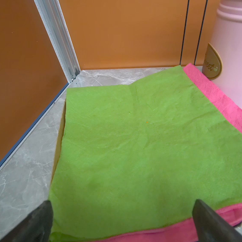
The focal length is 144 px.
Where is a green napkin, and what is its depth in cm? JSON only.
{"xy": [144, 144], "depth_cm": 16.6}
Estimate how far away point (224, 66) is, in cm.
17.1
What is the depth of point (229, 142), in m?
0.14
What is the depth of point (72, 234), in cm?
10.8
